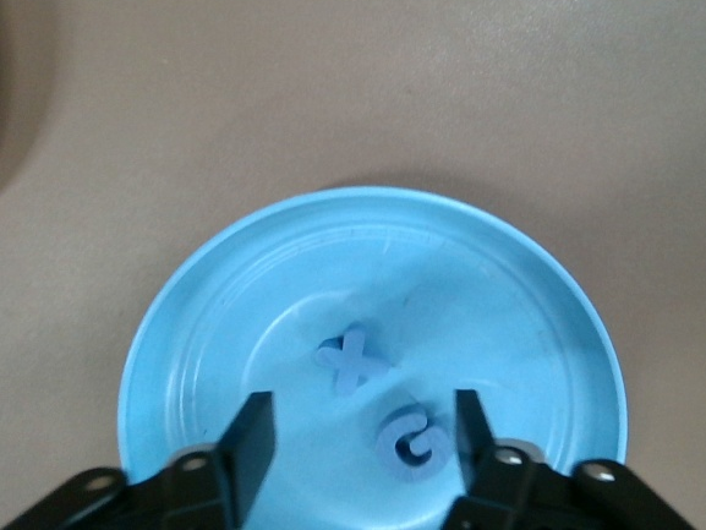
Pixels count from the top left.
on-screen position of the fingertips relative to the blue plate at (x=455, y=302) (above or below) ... Below.
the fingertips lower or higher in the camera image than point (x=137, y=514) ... Higher.
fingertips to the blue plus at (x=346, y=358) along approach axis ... 3 centimetres.
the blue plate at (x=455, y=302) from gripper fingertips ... 6 centimetres.
